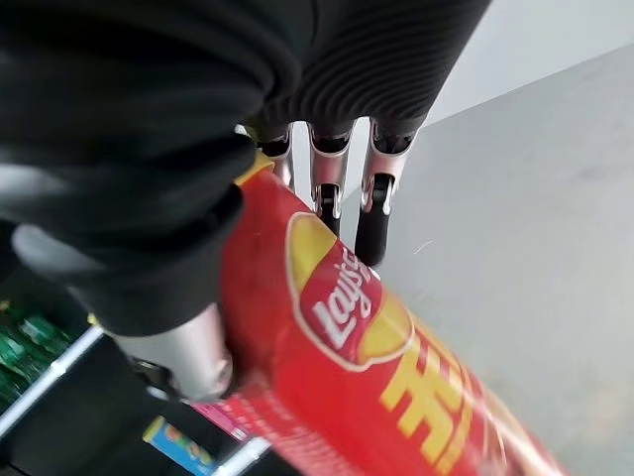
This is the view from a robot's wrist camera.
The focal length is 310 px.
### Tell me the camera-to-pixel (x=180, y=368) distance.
Approximately 6.9 cm

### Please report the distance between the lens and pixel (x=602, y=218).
Approximately 26.8 cm

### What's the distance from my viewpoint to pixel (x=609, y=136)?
Approximately 33.8 cm

